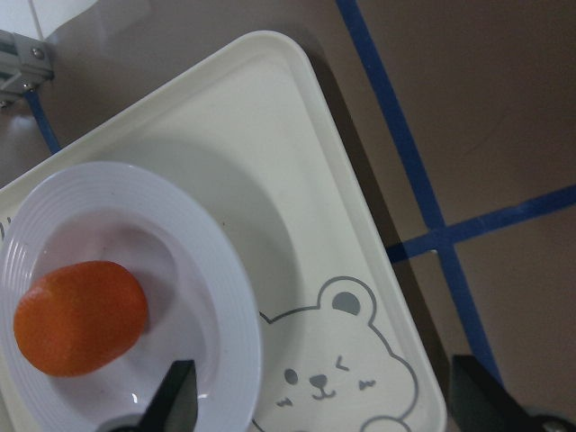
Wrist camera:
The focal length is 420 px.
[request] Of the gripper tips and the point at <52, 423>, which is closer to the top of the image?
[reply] The gripper tips
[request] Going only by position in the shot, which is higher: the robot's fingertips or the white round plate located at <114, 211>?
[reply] The white round plate located at <114, 211>
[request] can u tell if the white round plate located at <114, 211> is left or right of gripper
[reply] Left
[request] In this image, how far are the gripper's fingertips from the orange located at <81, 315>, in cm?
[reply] 16.3cm
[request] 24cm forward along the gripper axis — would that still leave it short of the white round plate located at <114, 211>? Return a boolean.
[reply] False
